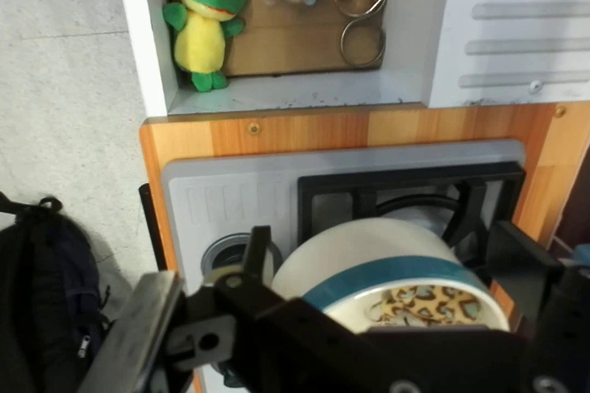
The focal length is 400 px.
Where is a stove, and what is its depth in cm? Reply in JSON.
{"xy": [443, 186], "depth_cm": 23.5}
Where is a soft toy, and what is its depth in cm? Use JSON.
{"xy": [203, 22], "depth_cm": 22.9}
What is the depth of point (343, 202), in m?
0.227
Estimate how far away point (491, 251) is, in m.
0.161
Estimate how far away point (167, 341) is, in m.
0.092
